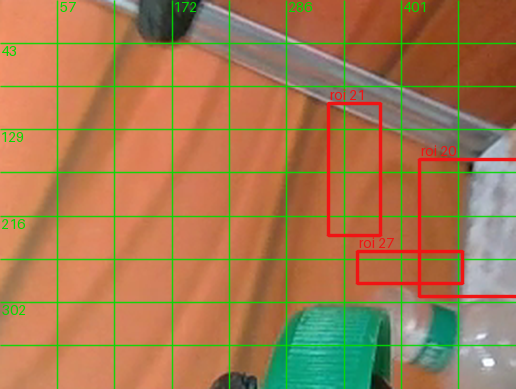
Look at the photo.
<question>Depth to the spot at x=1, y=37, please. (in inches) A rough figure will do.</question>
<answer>28 inches.</answer>
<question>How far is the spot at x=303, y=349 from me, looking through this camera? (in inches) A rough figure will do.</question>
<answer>3 inches or so.</answer>
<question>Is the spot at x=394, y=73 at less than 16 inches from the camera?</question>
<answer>no</answer>
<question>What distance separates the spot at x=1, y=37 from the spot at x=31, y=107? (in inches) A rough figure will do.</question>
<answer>About 3 inches.</answer>
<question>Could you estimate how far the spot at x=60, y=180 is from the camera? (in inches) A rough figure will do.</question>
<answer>The camera is 27 inches from the spot at x=60, y=180.</answer>
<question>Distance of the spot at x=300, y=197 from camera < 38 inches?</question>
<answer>yes</answer>
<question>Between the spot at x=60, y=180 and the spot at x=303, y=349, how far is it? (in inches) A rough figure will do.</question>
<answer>That's roughly 24 inches.</answer>
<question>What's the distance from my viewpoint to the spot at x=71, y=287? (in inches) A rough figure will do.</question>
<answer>Close to 25 inches.</answer>
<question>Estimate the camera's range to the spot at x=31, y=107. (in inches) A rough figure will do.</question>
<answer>I'd say 28 inches.</answer>
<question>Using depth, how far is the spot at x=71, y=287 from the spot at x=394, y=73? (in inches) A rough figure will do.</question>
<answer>Around 16 inches, point to point.</answer>
